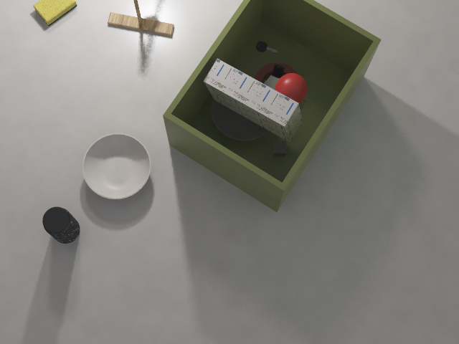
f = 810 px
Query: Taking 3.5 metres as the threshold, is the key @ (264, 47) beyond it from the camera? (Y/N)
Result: N.
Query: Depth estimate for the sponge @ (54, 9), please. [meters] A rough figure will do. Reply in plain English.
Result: 2.0 metres, roughly.
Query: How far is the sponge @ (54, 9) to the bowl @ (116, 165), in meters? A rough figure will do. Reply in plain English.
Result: Around 0.4 metres, point to point.
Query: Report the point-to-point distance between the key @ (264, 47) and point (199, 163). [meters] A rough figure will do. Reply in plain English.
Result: Around 0.3 metres, point to point.
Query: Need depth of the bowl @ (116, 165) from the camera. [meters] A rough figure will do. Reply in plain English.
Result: I'd say 1.9 metres.
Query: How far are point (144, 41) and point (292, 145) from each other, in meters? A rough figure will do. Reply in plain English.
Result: I get 0.4 metres.
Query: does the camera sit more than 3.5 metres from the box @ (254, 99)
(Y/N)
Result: N.
